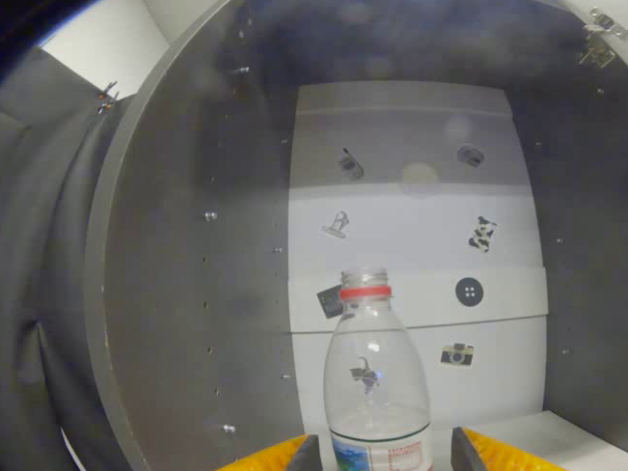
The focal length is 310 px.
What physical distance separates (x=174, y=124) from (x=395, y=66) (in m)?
0.444

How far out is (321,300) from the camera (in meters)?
0.407

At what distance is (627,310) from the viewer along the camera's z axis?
17.7 cm

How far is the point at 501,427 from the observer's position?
0.285 meters

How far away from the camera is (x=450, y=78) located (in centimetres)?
47.5

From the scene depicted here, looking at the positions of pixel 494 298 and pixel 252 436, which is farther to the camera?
pixel 494 298

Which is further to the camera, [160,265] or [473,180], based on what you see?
[473,180]

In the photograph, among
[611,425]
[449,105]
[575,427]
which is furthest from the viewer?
[449,105]

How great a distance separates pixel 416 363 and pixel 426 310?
0.242 metres

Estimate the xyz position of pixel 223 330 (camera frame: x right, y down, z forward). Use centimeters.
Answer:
(-7.3, 7.9, 22.2)

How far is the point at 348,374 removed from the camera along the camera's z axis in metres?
0.155

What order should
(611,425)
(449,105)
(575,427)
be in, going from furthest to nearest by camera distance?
(449,105) → (575,427) → (611,425)

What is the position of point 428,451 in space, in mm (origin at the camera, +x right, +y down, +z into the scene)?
(60, 142, 129)

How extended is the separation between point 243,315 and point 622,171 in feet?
1.347

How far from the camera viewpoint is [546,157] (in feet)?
1.141

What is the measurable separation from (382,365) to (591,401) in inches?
12.44

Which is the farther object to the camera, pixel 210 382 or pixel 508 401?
pixel 508 401

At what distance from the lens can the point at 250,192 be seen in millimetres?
309

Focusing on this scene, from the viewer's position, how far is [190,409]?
5.87 inches

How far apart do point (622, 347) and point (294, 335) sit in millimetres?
409

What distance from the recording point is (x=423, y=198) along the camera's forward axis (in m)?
0.429

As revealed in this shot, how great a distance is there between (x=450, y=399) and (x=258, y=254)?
0.337 meters

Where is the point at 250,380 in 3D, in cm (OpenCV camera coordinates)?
(-6.4, 14.3, 24.6)
